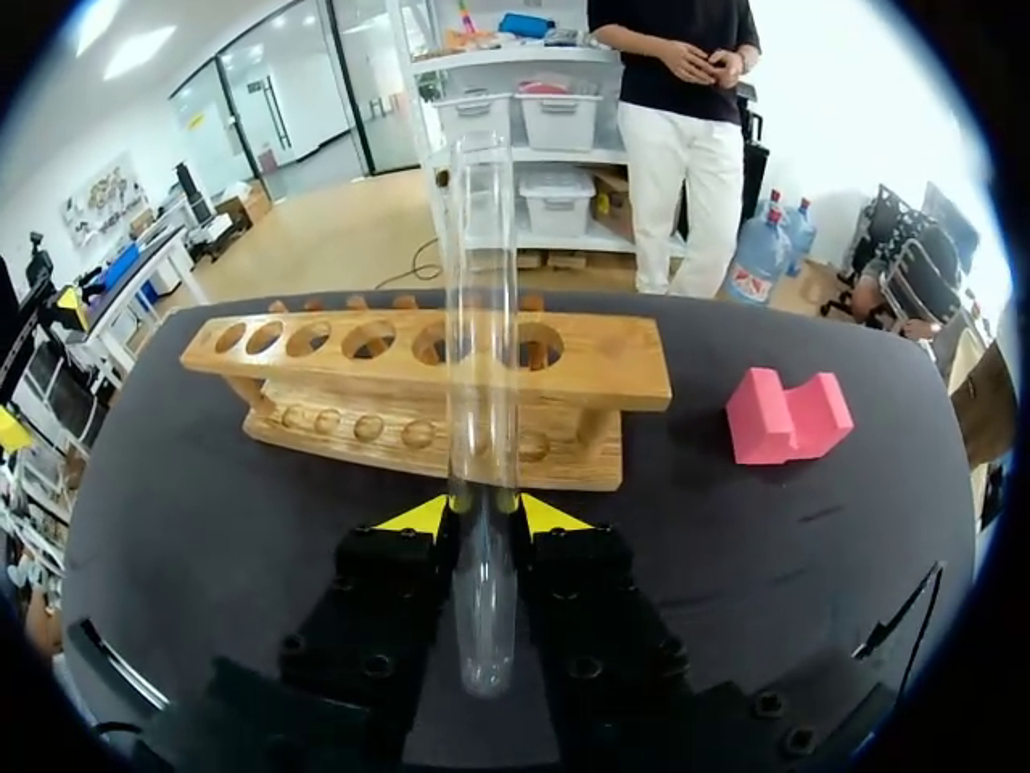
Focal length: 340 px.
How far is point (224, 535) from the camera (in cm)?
15.2
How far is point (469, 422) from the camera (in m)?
0.094
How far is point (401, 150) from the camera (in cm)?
268.1
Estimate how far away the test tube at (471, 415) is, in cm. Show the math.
True span ≈ 2.0 cm
Endpoints: (447, 416), (516, 414)
Span in the image = √((516 - 447)² + (416 - 414)²) = 69 px
Distance = focal length × true span / span in the image = 340 × 2.0 / 69 = 9.9 cm
